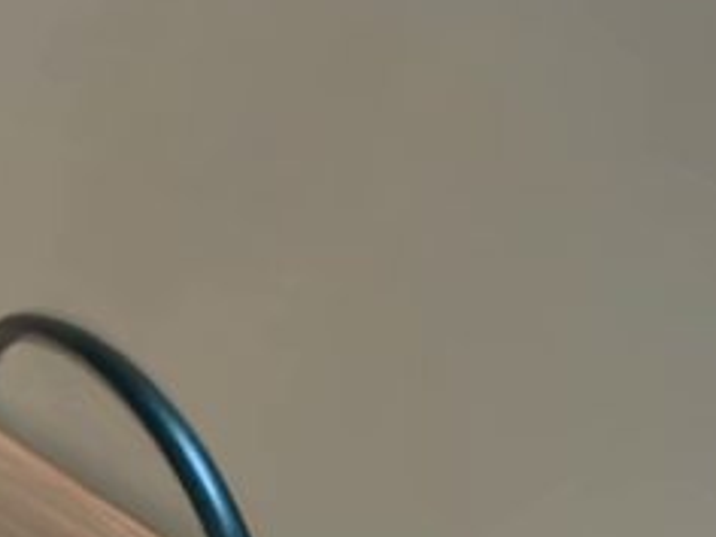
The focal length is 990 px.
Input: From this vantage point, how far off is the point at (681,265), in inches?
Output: Approximately 22.8 in.
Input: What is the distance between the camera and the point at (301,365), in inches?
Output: Approximately 25.7 in.
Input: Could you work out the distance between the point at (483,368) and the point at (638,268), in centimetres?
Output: Approximately 11.7 cm.
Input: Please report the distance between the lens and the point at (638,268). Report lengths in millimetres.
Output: Approximately 583 mm.
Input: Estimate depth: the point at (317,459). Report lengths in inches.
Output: Approximately 27.7 in.
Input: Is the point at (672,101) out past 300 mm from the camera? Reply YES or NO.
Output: YES.
